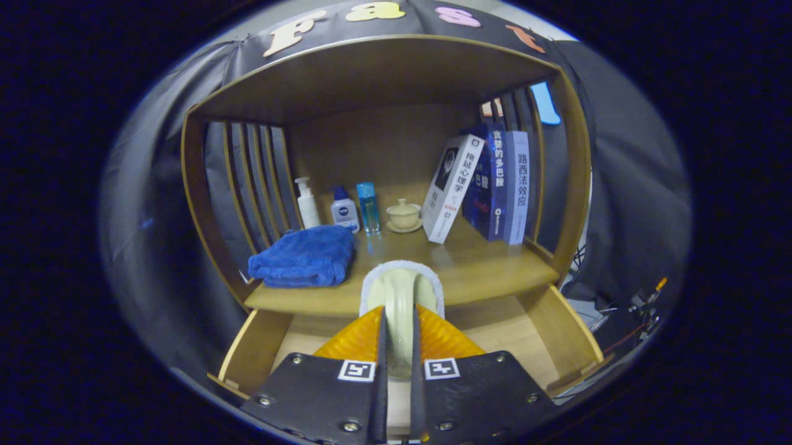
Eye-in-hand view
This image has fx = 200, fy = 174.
After rotating the picture half a turn, is the bottles @ 343,207 on the left or right of the leaning books?
Answer: right
Which way would a fan aimed from the leaning books at the bottles @ 343,207 push the air, right or left as seen by the camera?
Answer: left
